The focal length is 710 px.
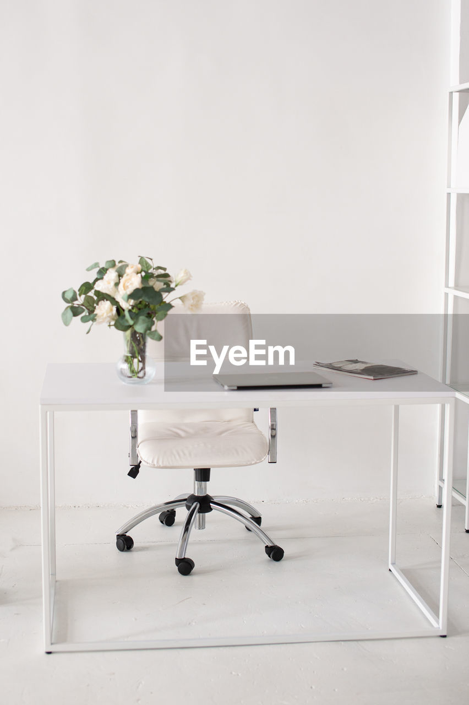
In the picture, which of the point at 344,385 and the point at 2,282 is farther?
the point at 2,282

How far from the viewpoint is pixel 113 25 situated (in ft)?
10.4

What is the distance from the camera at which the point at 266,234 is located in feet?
11.1

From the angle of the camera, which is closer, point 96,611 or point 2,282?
point 96,611

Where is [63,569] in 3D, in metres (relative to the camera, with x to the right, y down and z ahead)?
(-0.68, 0.86, 2.82)

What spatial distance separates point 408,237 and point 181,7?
4.90ft

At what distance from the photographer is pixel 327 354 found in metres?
3.49

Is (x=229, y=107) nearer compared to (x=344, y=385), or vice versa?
(x=344, y=385)

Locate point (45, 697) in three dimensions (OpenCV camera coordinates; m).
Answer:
(-0.54, 0.99, 2.04)

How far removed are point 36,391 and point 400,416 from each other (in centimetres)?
182

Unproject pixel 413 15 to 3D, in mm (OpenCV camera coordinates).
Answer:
(831, -1569, 3311)

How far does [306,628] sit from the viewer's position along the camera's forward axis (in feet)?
7.87

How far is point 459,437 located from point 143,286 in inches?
81.1

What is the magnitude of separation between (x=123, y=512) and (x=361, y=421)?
1.26 m

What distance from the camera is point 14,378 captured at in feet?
11.1

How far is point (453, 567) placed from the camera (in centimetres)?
287

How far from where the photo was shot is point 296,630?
239 centimetres

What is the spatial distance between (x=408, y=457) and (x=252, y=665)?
67.2 inches

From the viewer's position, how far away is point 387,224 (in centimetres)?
345

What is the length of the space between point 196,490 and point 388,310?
133cm

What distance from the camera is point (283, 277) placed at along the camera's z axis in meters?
3.43
